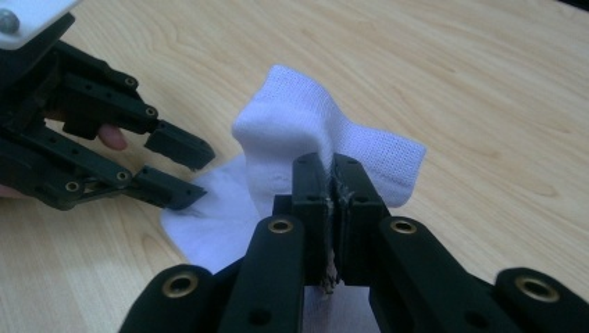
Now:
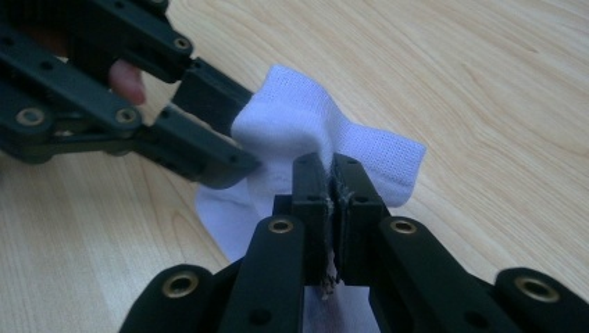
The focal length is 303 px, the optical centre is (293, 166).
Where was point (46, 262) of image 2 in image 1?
[27, 289]
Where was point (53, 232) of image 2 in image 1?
[34, 262]
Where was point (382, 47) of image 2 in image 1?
[324, 76]
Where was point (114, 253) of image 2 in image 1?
[91, 274]
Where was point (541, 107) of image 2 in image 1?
[458, 118]
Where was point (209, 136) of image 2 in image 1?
moved
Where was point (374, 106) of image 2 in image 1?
hidden
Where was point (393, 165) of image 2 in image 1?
moved
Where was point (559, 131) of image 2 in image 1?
[472, 137]
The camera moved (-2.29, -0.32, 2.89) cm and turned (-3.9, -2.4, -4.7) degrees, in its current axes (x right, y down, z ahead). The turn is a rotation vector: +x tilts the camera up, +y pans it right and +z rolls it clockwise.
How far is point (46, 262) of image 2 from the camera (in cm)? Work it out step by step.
Same point in image 1: (27, 289)
Lens distortion: small
Corrected for the turn = (27, 289) rotated by (3.9, 2.4, 4.7) degrees = (46, 242)
Disparity in y = 242 - 262 = -20 px
Pixels from centre = 242 - 166 = 76 px
Depth = (focal length × move down - pixels from centre × move ahead) / disparity = (303 × (-0.32) - 76 × 2.89) / (-20) = (-96.96 - 219.64) / (-20) = -316.6 / (-20) = 15.8 cm
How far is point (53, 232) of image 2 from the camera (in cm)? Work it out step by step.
Same point in image 1: (34, 262)
Lens distortion: small
Corrected for the turn = (34, 262) rotated by (3.9, 2.4, 4.7) degrees = (53, 217)
Disparity in y = 217 - 232 = -15 px
Pixels from centre = 217 - 166 = 51 px
Depth = (focal length × move down - pixels from centre × move ahead) / disparity = (303 × (-0.32) - 51 × 2.89) / (-15) = (-96.96 - 147.39) / (-15) = -244.35 / (-15) = 16.3 cm
